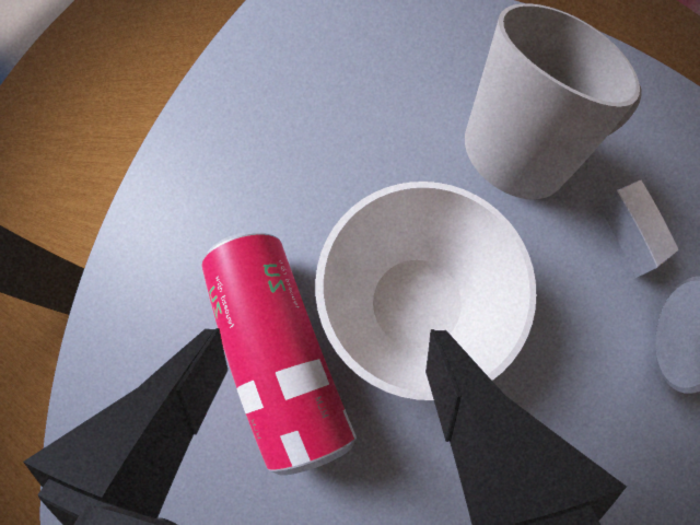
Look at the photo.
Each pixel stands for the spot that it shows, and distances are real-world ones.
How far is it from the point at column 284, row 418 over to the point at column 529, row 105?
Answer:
211 millimeters
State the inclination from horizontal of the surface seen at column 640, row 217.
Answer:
1°
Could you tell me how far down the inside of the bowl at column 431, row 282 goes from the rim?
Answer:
51 millimeters
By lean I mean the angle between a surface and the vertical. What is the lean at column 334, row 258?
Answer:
16°
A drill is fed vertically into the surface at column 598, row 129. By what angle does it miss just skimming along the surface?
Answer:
1°
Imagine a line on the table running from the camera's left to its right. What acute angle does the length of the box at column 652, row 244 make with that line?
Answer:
69°
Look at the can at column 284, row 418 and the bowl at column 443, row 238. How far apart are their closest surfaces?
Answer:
14 millimeters
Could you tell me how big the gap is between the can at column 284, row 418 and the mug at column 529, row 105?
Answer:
156 millimeters
